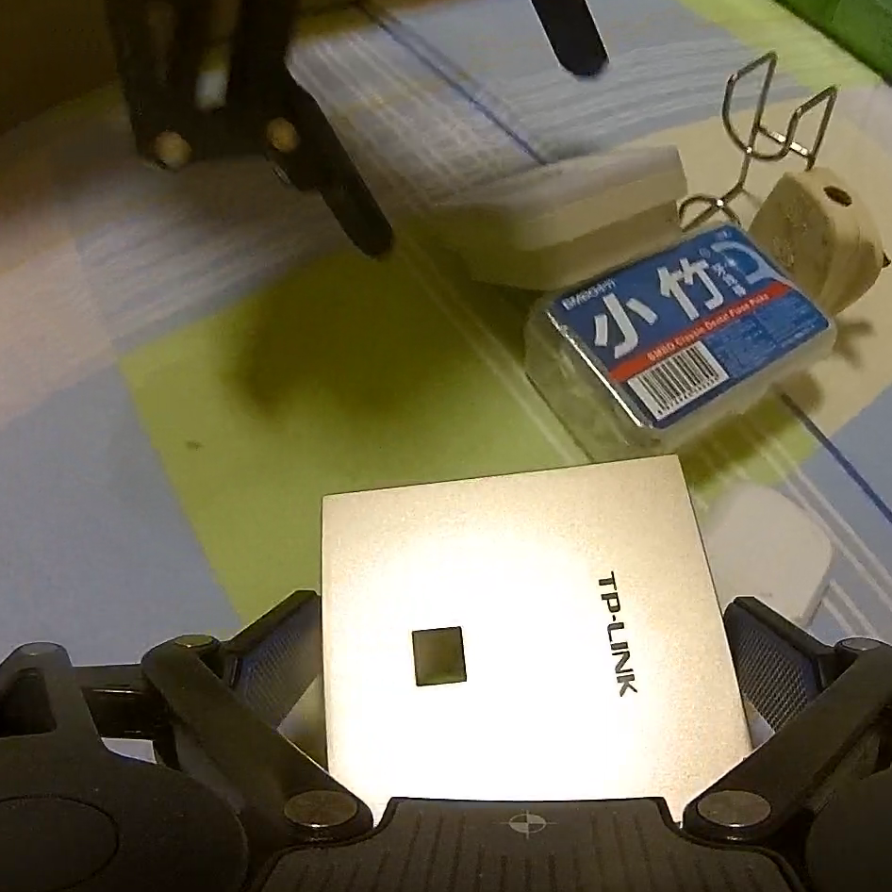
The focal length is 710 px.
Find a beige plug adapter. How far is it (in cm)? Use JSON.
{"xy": [546, 228], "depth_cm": 17.5}
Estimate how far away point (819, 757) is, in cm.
6.5
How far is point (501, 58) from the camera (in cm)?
29.5
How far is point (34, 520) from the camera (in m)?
0.161
